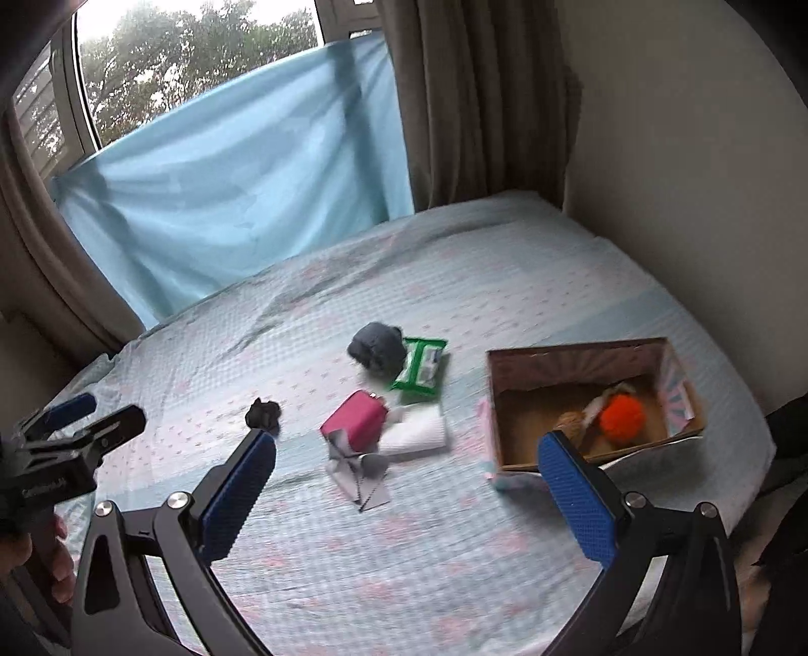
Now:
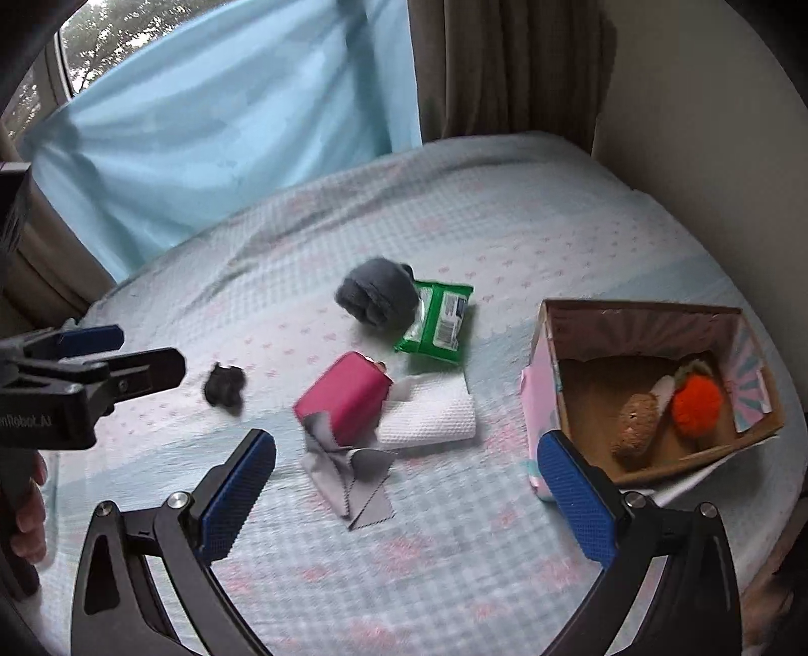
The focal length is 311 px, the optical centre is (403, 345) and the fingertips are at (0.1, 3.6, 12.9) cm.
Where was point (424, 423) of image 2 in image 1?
[410, 438]
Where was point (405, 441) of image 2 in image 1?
[398, 450]
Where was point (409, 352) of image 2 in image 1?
[401, 389]
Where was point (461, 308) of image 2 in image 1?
[437, 356]
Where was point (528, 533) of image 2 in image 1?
[486, 512]
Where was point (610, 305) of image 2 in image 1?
[540, 349]
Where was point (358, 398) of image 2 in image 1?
[364, 422]
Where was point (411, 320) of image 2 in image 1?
[401, 367]
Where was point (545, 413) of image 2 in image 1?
[492, 429]
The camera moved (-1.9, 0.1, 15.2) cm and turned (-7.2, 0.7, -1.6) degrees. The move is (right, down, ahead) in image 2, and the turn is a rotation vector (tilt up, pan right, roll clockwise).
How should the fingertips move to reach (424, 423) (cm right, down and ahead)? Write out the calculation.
In image 1: (410, 438)
Lens distortion: small
Without the rotation = (410, 438) rotated by (7.2, -0.7, 1.6) degrees = (404, 397)
Shift in y = 397 - 423 = -26 px
Pixels from centre = 397 - 345 = 52 px
Depth = (focal length × move down - pixels from centre × move ahead) / shift = (311 × 0.1 - 52 × 15.2) / (-26) = (31.1 - 790.4) / (-26) = -759.3 / (-26) = 29.2 cm
Right of the camera ≈ 2.0 cm
Down from the camera ≈ 7.6 cm
From the fingertips = (right, down, depth) - fingertips = (2.0, 7.6, 29.2) - (0.1, 3.6, 12.9) = (1.9, 4.0, 16.3) cm
Is that point where the fingertips would close? no
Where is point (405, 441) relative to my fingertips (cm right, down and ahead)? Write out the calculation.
In image 1: (398, 450)
Lens distortion: too large to triangulate
Estimated depth ≈ 29.5 cm
Right of the camera ≈ 0.2 cm
Down from the camera ≈ 9.5 cm
From the fingertips = (right, down, depth) - fingertips = (0.2, 9.5, 29.5) - (0.1, 3.6, 12.9) = (0.1, 5.9, 16.6) cm
Is that point where the fingertips would close? no
